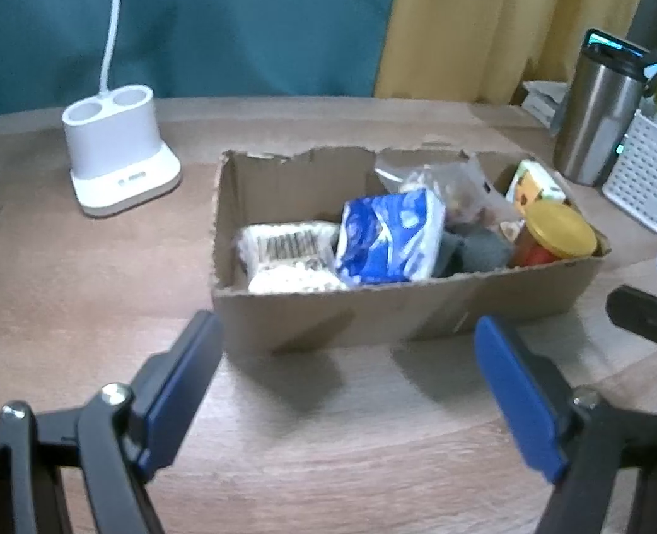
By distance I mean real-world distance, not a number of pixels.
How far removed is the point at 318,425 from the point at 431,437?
63mm

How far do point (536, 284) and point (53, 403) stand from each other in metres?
0.30

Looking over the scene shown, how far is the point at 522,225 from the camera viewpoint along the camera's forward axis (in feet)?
0.80

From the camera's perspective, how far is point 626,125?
1.050 feet

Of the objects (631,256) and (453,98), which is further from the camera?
(453,98)

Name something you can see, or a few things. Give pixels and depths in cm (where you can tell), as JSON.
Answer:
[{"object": "clear crumpled bag", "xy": [444, 182]}, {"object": "light wooden table", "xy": [34, 314], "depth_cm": 22.1}, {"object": "open brown cardboard box", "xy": [412, 314], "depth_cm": 21.2}, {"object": "barcode", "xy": [286, 251], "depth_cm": 22.8}, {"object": "round yellow lid", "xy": [560, 229], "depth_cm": 22.7}, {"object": "white desk lamp", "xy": [122, 175], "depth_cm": 31.2}]

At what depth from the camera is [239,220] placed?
0.28 m

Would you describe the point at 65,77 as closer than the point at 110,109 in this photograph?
No

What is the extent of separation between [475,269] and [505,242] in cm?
2.9

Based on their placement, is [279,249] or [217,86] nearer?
[279,249]

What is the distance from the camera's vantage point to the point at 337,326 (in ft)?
0.69

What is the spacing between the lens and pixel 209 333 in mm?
106

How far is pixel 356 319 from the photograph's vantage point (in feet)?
0.68

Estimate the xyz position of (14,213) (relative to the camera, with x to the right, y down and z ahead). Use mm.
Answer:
(-304, -40, 283)

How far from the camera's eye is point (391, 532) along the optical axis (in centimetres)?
16.3

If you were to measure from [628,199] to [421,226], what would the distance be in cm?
34.0

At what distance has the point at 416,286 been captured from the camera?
0.19 m

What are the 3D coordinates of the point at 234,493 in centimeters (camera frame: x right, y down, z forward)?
(-4.8, 11.8, 17.2)
